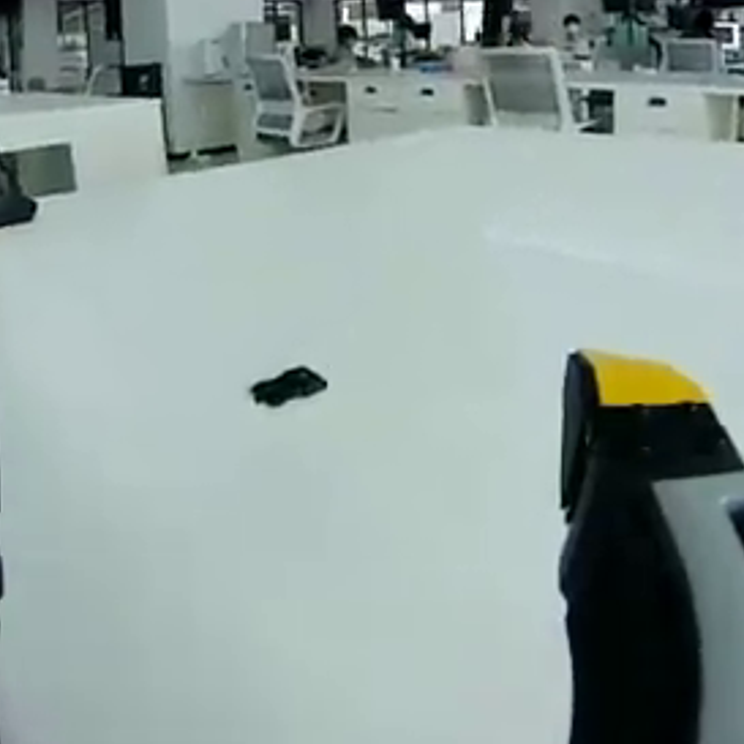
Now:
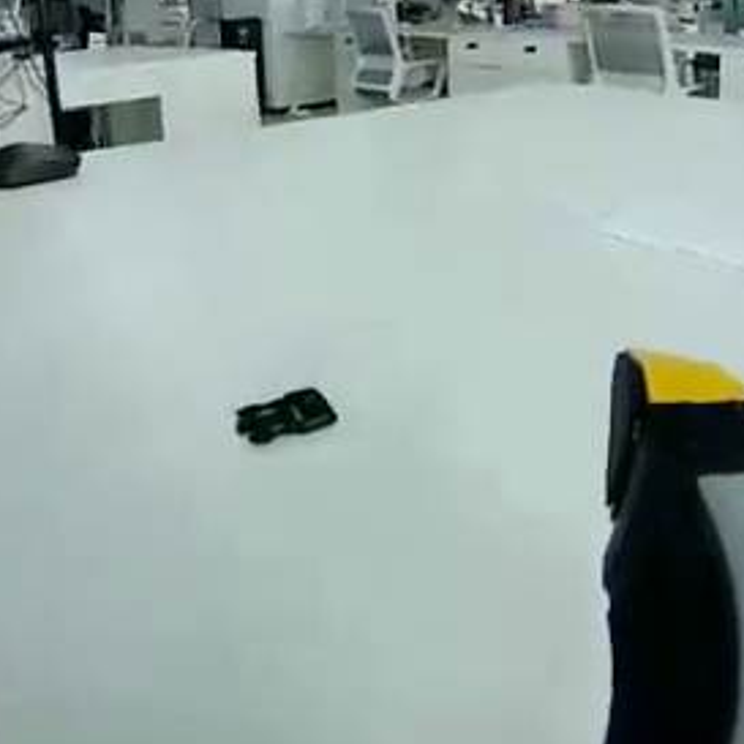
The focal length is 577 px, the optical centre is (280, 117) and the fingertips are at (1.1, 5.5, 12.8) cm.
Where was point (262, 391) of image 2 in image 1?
[264, 374]
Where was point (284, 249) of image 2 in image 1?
[245, 277]
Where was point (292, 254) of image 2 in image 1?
[254, 280]
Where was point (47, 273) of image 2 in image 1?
[20, 309]
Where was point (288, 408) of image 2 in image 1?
[290, 380]
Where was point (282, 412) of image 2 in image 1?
[286, 383]
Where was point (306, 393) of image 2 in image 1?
[299, 371]
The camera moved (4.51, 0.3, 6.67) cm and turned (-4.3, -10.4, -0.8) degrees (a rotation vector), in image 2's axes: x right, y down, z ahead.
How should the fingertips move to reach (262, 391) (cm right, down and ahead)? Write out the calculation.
In image 1: (264, 374)
Lens distortion: large, but it mostly cancels out here
Without the rotation = (264, 374) rotated by (4.3, 10.4, 0.8) degrees = (365, 327)
Shift in x = 365 - 262 = 103 px
Pixels from centre = 365 - 280 = 85 px
Depth = (focal length * move right - pixels from centre * move ahead) / shift = (577 * 4.51 - 85 * 6.67) / 103 = (2602.27 - 566.95) / 103 = 2035.32 / 103 = 19.8 cm
Right of the camera ~ -0.7 cm
Down from the camera ~ 10.3 cm
From the fingertips = (right, down, depth) - fingertips = (-0.7, 10.3, 19.8) - (1.1, 5.5, 12.8) = (-1.8, 4.8, 7.0) cm
Would closing now pinch that exact spot? no
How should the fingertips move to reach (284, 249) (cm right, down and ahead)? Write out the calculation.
In image 1: (245, 277)
Lens distortion: small
Without the rotation = (245, 277) rotated by (4.3, 10.4, 0.8) degrees = (348, 232)
Shift in x = 348 - 284 = 64 px
Pixels from centre = 348 - 280 = 68 px
Depth = (focal length * move right - pixels from centre * move ahead) / shift = (577 * 4.51 - 68 * 6.67) / 64 = (2602.27 - 453.56) / 64 = 2148.71 / 64 = 33.6 cm
Right of the camera = (x - centre x) * depth / focal length = (284 - 280) * 33.6 / 577 = 0.2 cm
Down from the camera = (y - centre y) * depth / focal length = (249 - 117) * 33.6 / 577 = 7.7 cm
From the fingertips = (right, down, depth) - fingertips = (0.2, 7.7, 33.6) - (1.1, 5.5, 12.8) = (-0.9, 2.2, 20.8) cm
Would closing now pinch that exact spot? no
